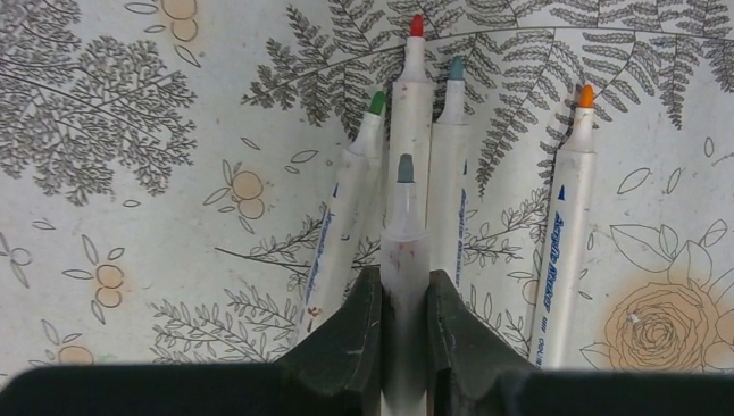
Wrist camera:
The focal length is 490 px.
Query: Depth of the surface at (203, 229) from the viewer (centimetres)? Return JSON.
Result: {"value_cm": 17.3}
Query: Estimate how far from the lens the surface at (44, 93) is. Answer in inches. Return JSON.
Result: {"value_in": 6.7}
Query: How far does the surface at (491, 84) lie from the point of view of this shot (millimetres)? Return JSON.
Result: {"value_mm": 154}
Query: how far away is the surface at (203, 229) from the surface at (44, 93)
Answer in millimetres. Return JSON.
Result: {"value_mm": 66}
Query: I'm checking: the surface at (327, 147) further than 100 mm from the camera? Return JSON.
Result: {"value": true}
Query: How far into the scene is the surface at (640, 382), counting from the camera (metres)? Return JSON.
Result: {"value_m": 0.032}
